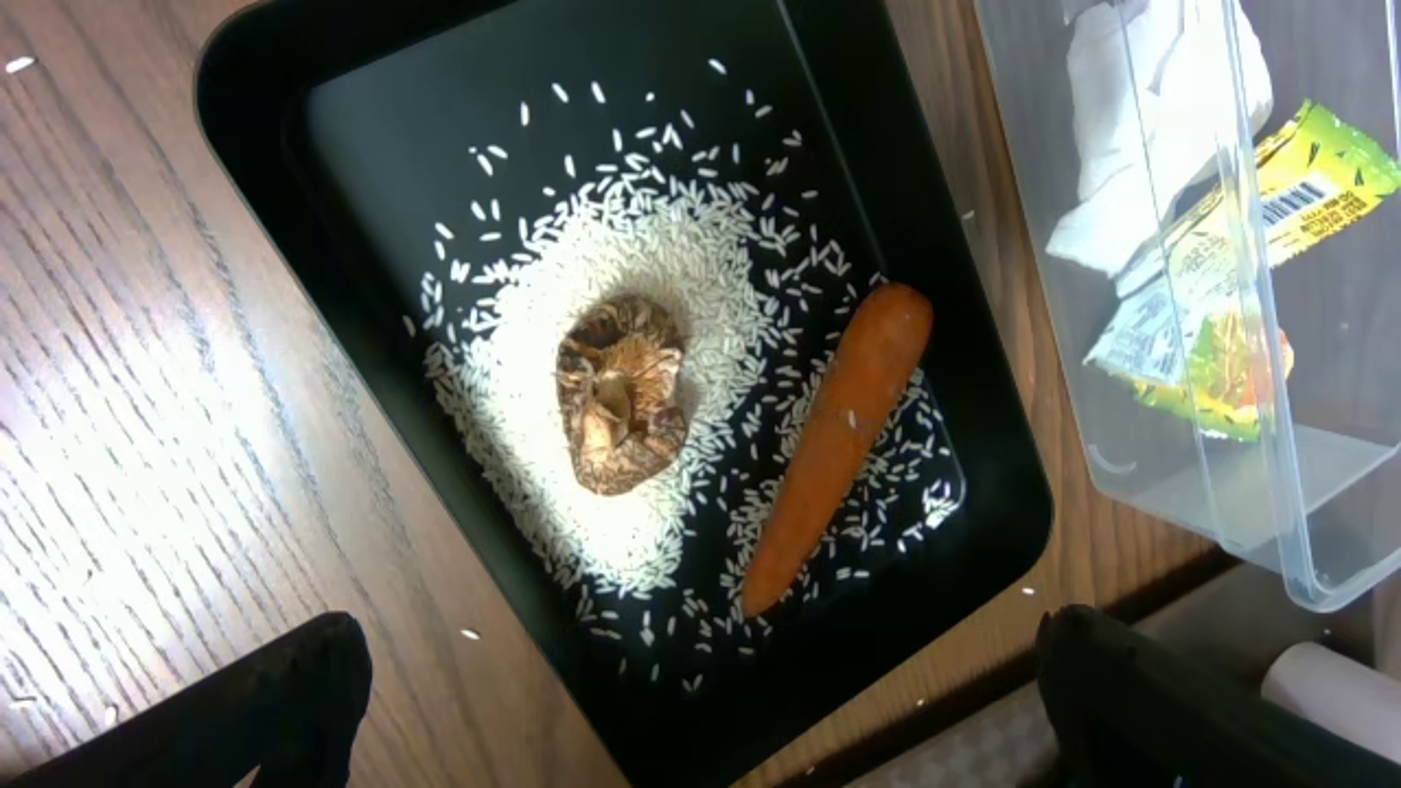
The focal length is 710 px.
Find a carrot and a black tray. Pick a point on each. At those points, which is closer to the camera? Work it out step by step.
Carrot: pixel (832, 447), depth ≈ 25.5 cm
Black tray: pixel (265, 90), depth ≈ 19.4 cm
Comparison: 19.4 < 25.5
Closer: black tray
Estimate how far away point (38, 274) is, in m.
0.20
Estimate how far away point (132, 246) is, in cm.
20.1
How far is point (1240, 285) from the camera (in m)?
0.22
